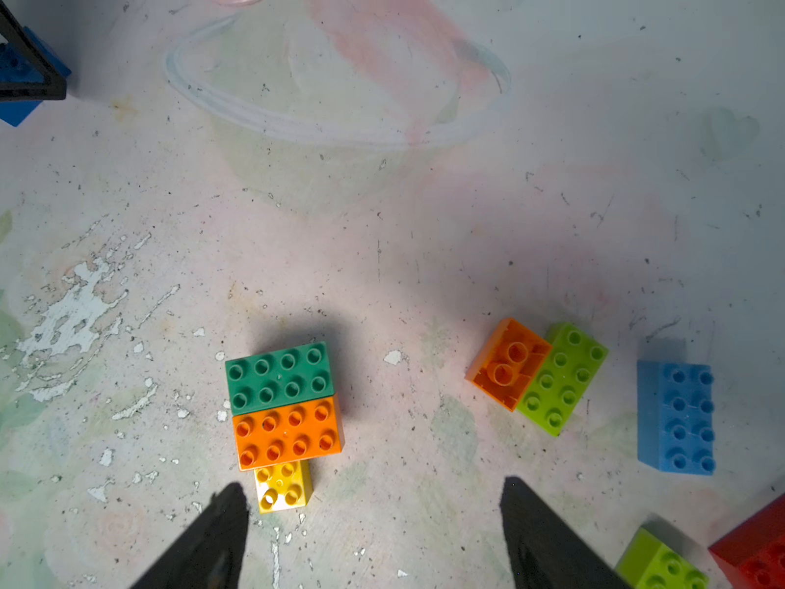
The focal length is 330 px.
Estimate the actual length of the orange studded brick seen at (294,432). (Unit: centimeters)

Approx. 6.6 cm

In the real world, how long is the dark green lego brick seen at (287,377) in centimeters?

Approx. 6.5 cm

